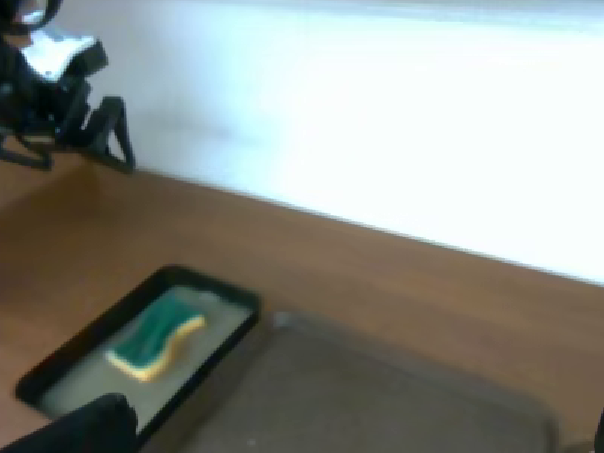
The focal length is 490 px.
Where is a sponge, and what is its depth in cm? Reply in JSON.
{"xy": [143, 354], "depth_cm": 62.3}
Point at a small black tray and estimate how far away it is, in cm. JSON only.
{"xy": [173, 275], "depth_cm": 74.2}
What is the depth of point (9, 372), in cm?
61.6
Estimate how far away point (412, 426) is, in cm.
54.5
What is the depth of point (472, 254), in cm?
77.8
